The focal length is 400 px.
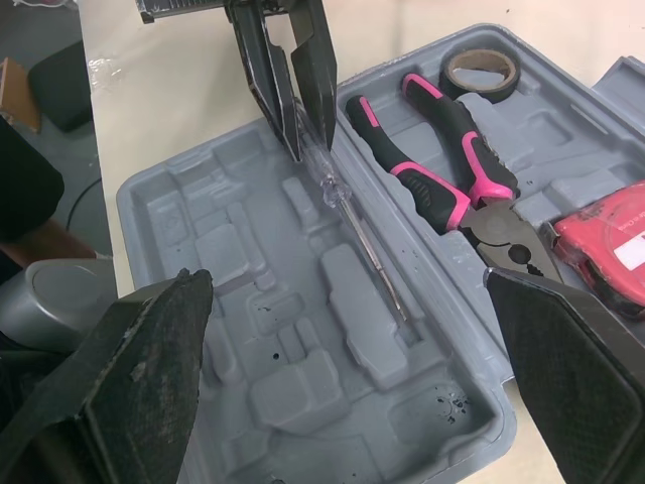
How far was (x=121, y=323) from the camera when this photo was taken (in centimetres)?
6.3

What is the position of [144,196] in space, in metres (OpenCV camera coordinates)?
(-0.101, -0.027, 0.224)

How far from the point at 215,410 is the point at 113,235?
0.405 feet

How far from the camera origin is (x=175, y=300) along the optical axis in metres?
0.076

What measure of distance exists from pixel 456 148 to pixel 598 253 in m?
0.079

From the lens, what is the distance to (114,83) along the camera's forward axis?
0.997 feet

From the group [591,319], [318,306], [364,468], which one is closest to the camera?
[591,319]

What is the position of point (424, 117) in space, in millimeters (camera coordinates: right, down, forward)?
(56, -70, 218)

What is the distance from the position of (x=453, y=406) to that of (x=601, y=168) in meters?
0.133

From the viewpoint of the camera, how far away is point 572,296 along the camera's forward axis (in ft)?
0.229

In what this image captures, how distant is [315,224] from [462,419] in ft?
0.347

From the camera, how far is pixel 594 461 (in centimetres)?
6.2

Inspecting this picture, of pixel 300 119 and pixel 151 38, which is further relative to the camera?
pixel 151 38

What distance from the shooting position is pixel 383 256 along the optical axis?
0.575 ft

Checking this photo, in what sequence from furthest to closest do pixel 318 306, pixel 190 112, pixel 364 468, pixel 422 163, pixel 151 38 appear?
1. pixel 151 38
2. pixel 190 112
3. pixel 422 163
4. pixel 318 306
5. pixel 364 468

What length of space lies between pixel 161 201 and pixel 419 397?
6.79 inches

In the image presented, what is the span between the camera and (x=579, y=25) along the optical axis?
0.809ft

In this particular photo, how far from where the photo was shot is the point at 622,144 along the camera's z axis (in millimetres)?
190

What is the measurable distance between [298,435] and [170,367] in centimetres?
9.6

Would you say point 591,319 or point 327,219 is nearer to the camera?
point 591,319

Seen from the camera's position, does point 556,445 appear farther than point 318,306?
No

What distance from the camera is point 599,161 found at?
189 mm

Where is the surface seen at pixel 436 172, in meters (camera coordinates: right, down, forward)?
(0.058, -0.036, 0.200)
